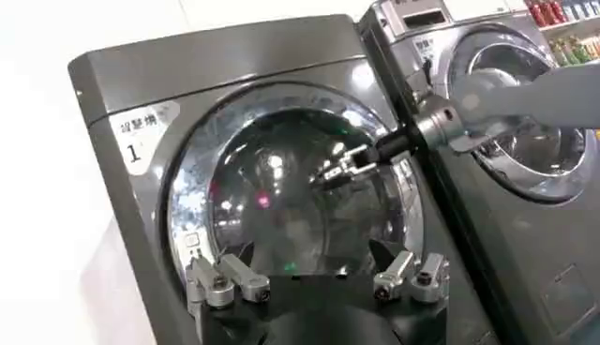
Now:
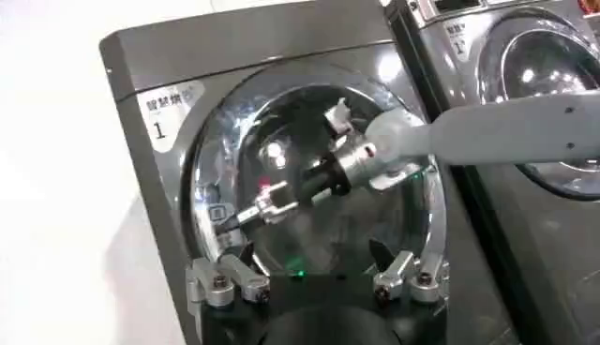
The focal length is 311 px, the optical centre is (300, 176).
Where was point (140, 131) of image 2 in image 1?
[113, 154]
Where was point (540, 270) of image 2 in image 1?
[514, 272]
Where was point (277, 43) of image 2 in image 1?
[252, 61]
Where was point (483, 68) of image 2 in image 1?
[451, 81]
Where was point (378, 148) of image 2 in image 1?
moved
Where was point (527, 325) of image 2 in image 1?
[505, 327]
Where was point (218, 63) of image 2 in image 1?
[194, 82]
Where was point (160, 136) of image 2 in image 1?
[135, 159]
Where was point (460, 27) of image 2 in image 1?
[429, 42]
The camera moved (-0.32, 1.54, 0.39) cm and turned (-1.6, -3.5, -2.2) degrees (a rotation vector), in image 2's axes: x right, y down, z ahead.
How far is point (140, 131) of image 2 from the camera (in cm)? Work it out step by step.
Same point in image 1: (113, 154)
Lens distortion: small
Corrected for the turn = (113, 154) rotated by (1.6, 3.5, 2.2) degrees = (139, 140)
Shift in y = 140 - 131 = 9 px, too small to triangulate
Depth: about 58.5 cm
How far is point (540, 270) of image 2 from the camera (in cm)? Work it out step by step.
Same point in image 1: (514, 272)
Lens distortion: small
Corrected for the turn = (514, 272) rotated by (1.6, 3.5, 2.2) degrees = (537, 275)
Shift in y = 275 - 270 = 5 px, too small to triangulate
Depth: about 73.7 cm
